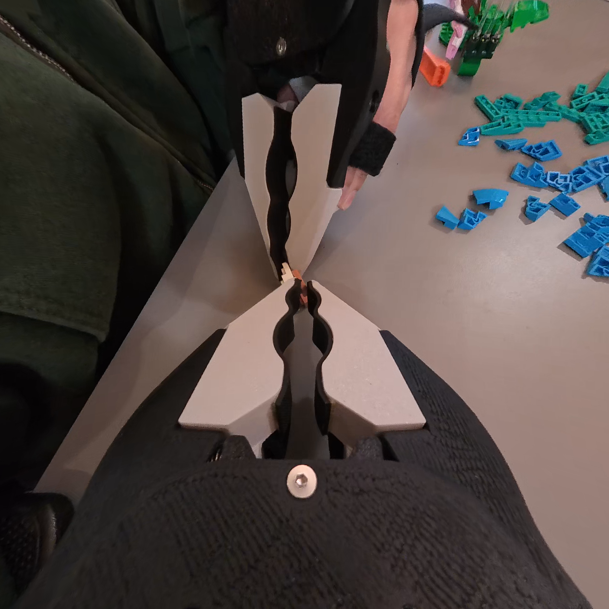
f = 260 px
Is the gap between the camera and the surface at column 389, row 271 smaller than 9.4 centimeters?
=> No
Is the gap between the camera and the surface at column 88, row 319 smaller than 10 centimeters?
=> No
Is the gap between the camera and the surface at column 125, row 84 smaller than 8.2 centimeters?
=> No
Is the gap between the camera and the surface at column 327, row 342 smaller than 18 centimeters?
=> Yes
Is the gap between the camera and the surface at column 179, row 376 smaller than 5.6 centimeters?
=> No
